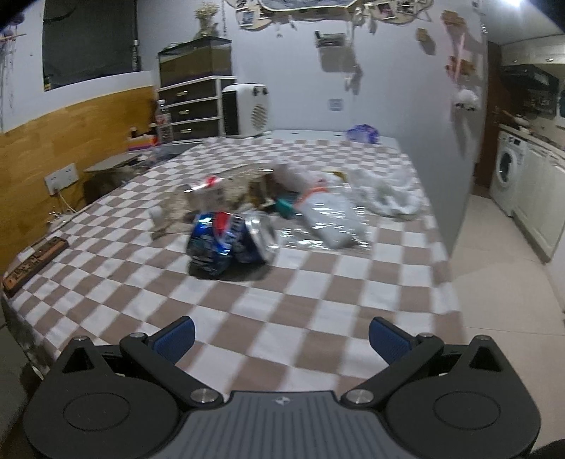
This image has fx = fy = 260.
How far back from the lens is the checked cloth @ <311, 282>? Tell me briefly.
The checked cloth @ <311, 282> lies at roughly 11.1 in from the camera.
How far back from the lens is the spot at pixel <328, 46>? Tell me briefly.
The spot at pixel <328, 46> lies at roughly 32.1 in from the camera.
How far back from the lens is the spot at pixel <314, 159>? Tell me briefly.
The spot at pixel <314, 159> lies at roughly 26.2 in from the camera.
